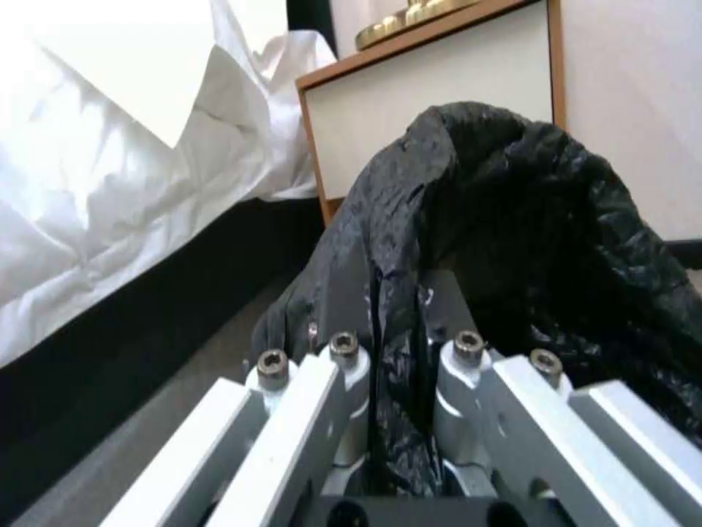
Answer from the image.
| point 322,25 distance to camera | 919 millimetres |
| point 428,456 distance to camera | 92 millimetres |
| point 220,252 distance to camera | 573 millimetres |
